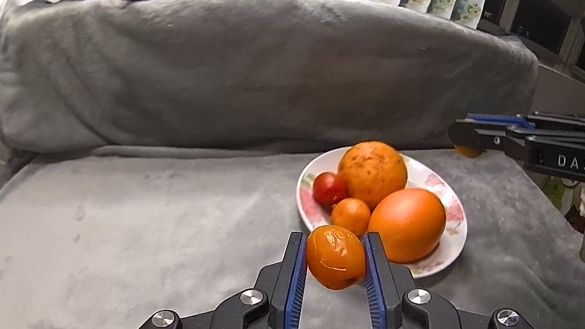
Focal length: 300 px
If I push the flowered white plate at <456, 218> from its left side, will it move toward the centre or away from the centre of the photo? away from the centre
Cutting a taut straight cable from the camera to each object, which object, the red tomato at <329, 187> or the small orange mandarin at <335, 256>, gets the shorter cable? the small orange mandarin
